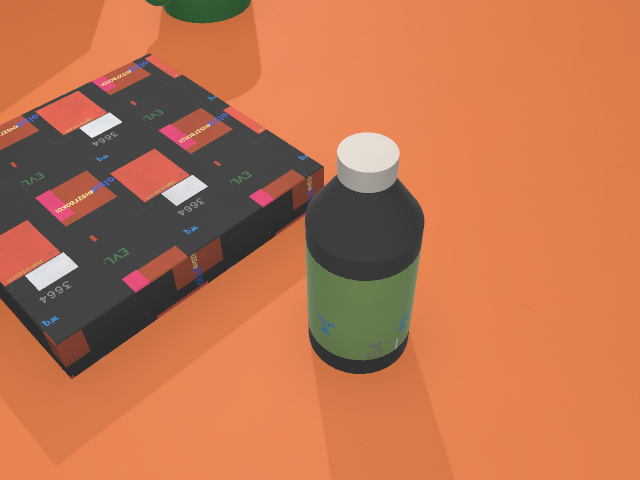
Prompt: What width must the gripper clear to close on the bottle at pixel (362, 258), in mm? Return JSON.
Response: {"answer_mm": 60}

Prompt: Compute the depth of the box at pixel (134, 205) in camera coordinates. Use mm. Return JSON.
Response: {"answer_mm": 476}

